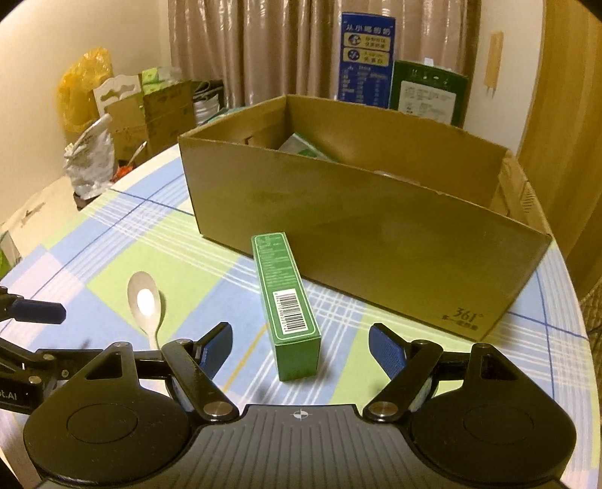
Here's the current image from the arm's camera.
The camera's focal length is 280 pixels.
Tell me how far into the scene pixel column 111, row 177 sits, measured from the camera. The z-distance from the camera to pixel column 111, row 177 is 93.3 cm.
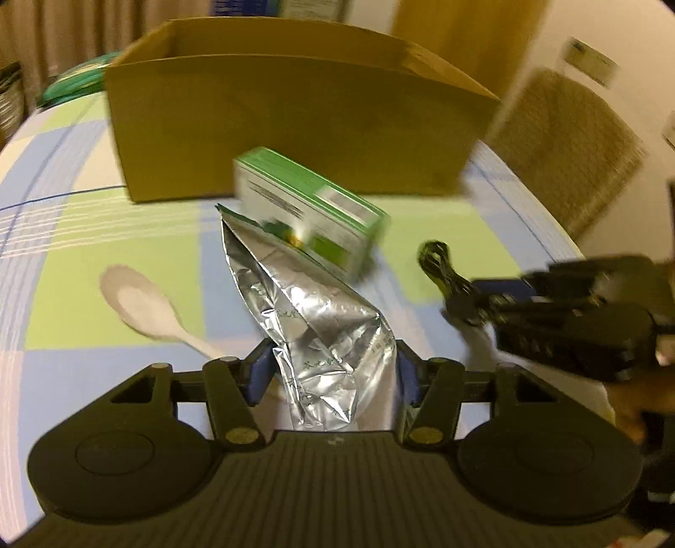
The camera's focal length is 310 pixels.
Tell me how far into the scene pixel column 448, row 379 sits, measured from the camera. The z-distance from the camera to pixel column 448, row 379 is 8.4 cm.
